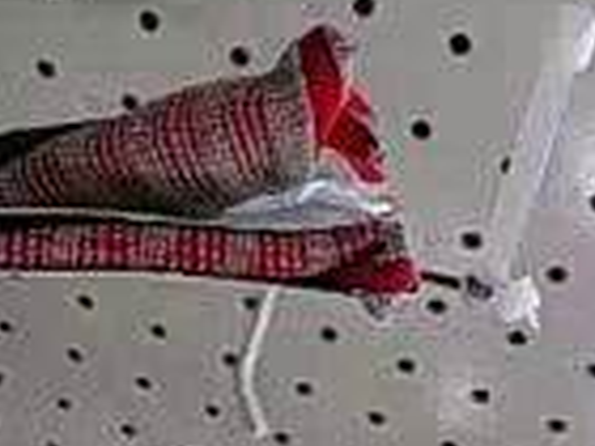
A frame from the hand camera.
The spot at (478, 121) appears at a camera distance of 26.8 cm.
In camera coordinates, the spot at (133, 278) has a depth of 33.1 cm.
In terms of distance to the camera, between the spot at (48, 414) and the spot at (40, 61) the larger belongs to the spot at (48, 414).
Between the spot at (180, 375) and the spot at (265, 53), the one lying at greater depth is the spot at (180, 375).
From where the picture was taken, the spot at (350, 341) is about 32.3 cm away.
